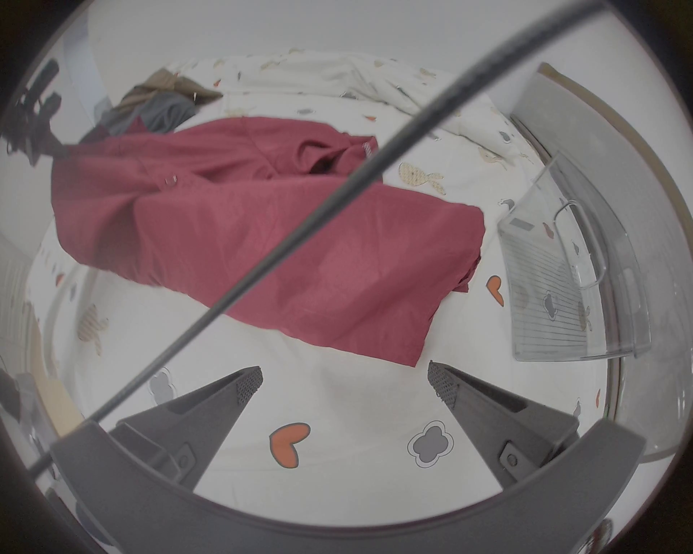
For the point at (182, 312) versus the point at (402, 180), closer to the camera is the point at (182, 312).
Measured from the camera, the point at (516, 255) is 8 in away.
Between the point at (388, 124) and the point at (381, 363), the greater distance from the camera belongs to the point at (388, 124).
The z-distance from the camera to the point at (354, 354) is 6 in.
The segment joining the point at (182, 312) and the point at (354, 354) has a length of 7 in.
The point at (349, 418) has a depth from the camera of 5 in.
